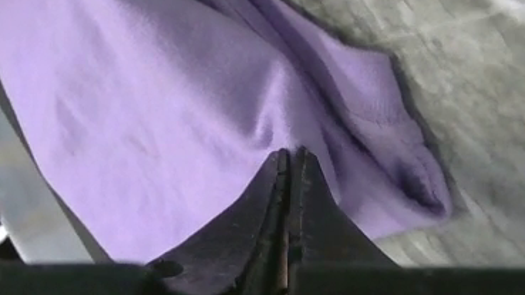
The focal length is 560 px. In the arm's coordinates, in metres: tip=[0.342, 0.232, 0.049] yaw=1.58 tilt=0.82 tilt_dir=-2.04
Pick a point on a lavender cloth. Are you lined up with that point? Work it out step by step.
Lavender cloth: pixel (154, 70)
Going straight down, the gripper lands at: (360, 123)
Gap right in the image ≈ -0.060 m
Gap up in the image ≈ 0.008 m
Image right, in the arm's axes = (cos(yaw), sin(yaw)) = (cos(1.58), sin(1.58)) = (-0.009, 1.000)
Image up, in the arm's axes = (-sin(yaw), cos(yaw)) = (-1.000, -0.009)
Move = gap right * image right + gap up * image up = -0.060 * (-0.009, 1.000) + 0.008 * (-1.000, -0.009) = (-0.007, -0.060) m
Goal = tip + move = (0.342, 0.232) + (-0.007, -0.060) = (0.335, 0.172) m
Distance to move = sqrt((-0.007)^2 + (-0.060)^2) = 0.060 m
Lined up (within 0.02 m)? 0.060 >= 0.02, so no
